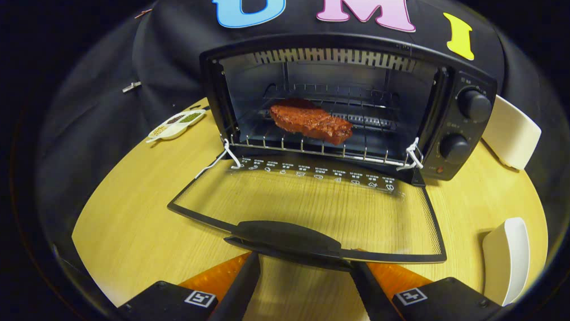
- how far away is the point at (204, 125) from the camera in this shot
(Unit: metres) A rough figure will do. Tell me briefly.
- Maybe 0.43 metres.
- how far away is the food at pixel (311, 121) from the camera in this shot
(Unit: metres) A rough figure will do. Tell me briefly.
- Maybe 0.18 metres.
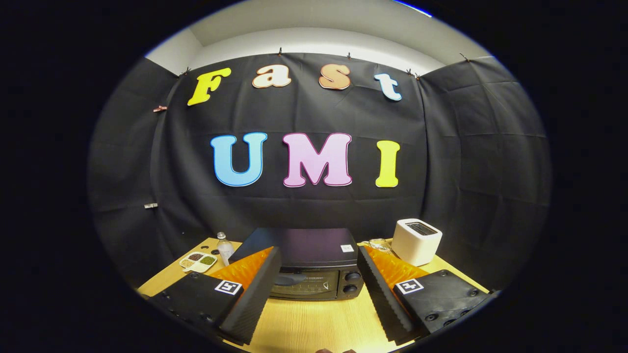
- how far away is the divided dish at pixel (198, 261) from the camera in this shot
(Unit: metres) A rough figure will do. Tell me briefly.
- Maybe 0.43 metres.
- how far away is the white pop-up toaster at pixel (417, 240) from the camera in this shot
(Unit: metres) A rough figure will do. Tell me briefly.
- Maybe 0.46 metres.
